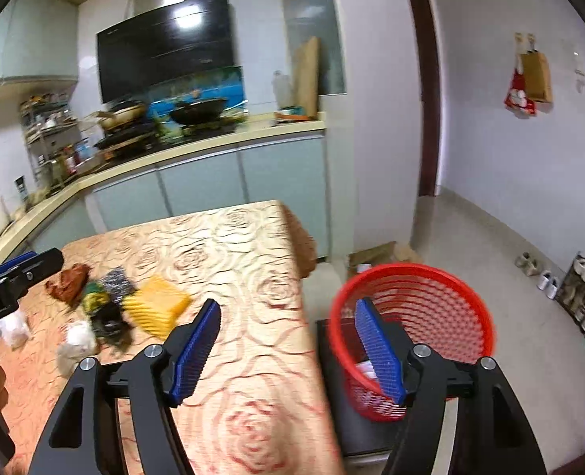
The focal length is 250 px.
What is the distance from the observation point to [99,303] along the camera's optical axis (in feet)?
0.720

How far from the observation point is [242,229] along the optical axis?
1.470 feet

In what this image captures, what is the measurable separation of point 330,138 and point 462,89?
153.9 cm

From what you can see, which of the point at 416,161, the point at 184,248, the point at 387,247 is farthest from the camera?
the point at 387,247

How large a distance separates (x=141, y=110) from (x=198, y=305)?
3.935 feet

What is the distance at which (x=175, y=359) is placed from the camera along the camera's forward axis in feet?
0.228

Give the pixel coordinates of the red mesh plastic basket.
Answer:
(410,331)

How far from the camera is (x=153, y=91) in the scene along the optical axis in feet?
3.739

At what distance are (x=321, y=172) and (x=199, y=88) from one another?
3.070 feet

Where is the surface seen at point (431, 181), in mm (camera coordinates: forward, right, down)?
(2033, 1328, -536)

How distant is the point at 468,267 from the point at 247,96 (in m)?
1.719

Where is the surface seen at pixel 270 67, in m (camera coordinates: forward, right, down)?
(1.257, -0.131, -1.063)

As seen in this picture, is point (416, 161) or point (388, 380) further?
point (416, 161)

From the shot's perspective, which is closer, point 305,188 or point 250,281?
point 250,281

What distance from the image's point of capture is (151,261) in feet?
1.258

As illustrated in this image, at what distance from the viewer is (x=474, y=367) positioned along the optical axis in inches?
2.47

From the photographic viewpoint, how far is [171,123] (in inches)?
50.66

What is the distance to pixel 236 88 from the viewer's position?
1.285 m
